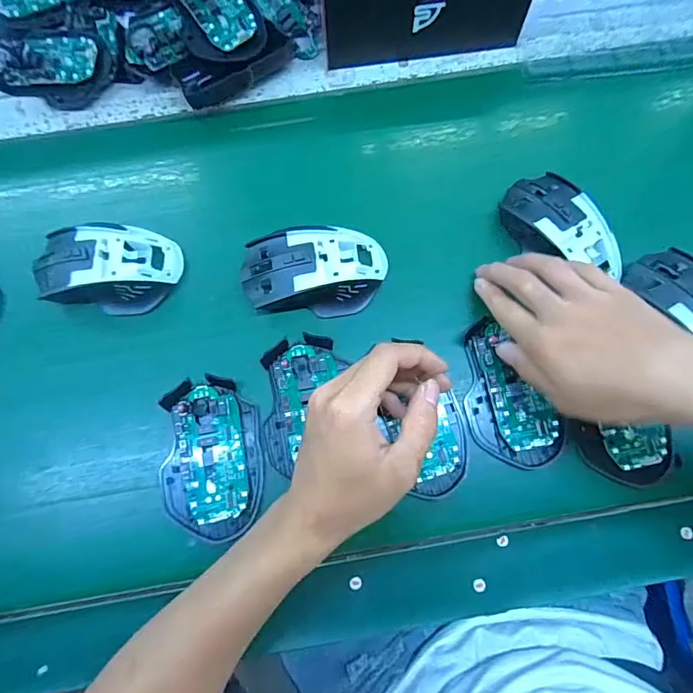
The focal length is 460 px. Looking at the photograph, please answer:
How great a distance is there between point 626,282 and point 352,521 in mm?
290

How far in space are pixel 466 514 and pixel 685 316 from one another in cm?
21.6

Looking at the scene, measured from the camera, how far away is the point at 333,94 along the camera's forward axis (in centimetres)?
43.5

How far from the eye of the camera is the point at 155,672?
0.26 meters

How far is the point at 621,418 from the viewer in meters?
0.28

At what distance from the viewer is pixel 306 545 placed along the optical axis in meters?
0.26

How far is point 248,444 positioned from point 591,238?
310 mm

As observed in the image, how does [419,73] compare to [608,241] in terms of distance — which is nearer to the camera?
[608,241]

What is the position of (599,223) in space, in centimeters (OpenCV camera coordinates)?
(19.8, -9.6, 35.6)

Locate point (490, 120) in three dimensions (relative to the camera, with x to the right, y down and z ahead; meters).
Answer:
(0.134, -0.209, 0.423)

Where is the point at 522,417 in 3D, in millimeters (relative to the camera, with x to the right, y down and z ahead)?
(132, 53, 343)

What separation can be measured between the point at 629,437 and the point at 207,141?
17.13 inches

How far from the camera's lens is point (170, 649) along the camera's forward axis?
10.14 inches

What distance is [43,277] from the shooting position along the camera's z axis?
0.37 m

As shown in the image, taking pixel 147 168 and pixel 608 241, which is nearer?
pixel 608 241

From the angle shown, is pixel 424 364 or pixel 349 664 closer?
pixel 424 364

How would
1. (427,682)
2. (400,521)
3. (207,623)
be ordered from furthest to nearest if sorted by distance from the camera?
(427,682) > (400,521) > (207,623)

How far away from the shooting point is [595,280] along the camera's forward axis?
31.1cm

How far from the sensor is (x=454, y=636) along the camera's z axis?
16.51 inches

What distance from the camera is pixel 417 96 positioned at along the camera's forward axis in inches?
17.05

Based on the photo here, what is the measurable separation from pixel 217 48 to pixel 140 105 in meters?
0.09

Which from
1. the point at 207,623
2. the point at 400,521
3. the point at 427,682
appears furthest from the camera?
the point at 427,682

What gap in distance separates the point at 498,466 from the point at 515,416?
0.04 m
